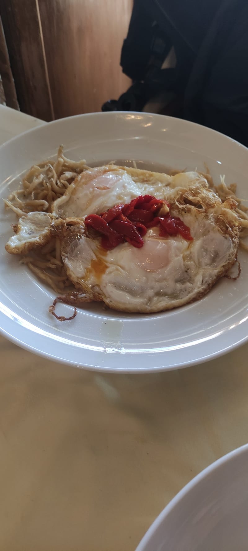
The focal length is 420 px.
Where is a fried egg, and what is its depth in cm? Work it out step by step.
Location: (156, 255)
Endpoints: (17, 231), (237, 245)
Apparent span = √((237 − 17)² + (245 − 231)²) = 220 px
Actual span ≈ 17.7 cm
Distance = focal length × actual span ÷ apparent span = 420 × 17.7 ÷ 220 = 33.8 cm
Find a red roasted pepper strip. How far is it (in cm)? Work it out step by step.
Location: (135, 222)
Endpoints: (86, 225), (182, 220)
Apparent span = √((182 − 86)² + (225 − 220)²) = 96 px
Actual span ≈ 8.0 cm
Distance = focal length × actual span ÷ apparent span = 420 × 8.0 ÷ 96 = 35.0 cm
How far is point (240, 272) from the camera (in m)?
0.313
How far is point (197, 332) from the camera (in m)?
0.275
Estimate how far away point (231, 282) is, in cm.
31.0
